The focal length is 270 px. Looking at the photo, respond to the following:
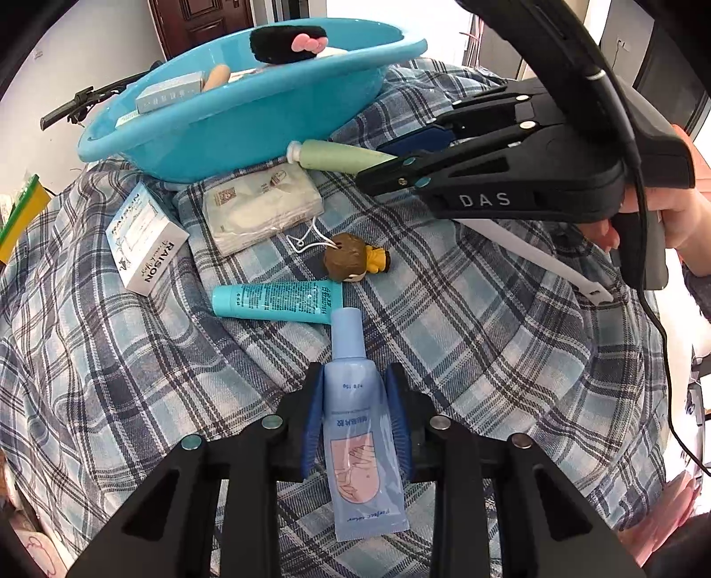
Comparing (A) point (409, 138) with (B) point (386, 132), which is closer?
(A) point (409, 138)

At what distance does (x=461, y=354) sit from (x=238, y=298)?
0.12 metres

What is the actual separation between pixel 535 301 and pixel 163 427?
23.7cm

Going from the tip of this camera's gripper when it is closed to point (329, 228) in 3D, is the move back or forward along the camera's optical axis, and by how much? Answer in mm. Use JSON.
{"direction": "forward", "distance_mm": 41}

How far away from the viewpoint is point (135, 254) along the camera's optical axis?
138 mm

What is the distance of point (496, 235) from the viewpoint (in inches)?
5.91

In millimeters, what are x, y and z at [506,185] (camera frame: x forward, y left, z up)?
(74, -49, 38)

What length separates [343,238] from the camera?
0.475 ft

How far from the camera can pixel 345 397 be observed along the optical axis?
0.11 m

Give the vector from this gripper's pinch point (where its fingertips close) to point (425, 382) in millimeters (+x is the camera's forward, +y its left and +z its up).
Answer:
(2, -36, -7)

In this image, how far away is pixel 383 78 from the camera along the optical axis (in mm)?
174

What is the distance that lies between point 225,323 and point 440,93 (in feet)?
0.93

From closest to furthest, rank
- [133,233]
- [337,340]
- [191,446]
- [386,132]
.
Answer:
[191,446] → [337,340] → [133,233] → [386,132]

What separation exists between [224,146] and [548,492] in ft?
0.75

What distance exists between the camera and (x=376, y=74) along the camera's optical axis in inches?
6.01

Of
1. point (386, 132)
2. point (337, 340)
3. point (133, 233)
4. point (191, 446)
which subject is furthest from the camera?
point (386, 132)

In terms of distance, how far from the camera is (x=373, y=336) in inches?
5.64

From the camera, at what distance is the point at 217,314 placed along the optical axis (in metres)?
0.13

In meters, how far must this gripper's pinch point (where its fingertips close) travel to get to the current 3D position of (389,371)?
0.02

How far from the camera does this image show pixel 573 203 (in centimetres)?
6.3

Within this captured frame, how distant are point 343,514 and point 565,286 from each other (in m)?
0.18

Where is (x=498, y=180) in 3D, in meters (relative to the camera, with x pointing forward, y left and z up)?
(0.075, -0.047, 0.039)

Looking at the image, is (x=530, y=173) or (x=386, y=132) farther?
(x=386, y=132)

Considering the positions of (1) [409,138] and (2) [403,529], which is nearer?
(2) [403,529]

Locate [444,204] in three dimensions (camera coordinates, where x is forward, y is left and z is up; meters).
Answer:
(0.098, -0.034, 0.037)

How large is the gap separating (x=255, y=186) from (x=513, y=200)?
6.23 inches

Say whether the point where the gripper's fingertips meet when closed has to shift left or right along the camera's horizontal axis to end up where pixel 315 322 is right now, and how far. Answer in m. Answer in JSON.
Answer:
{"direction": "left", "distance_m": 0.020}
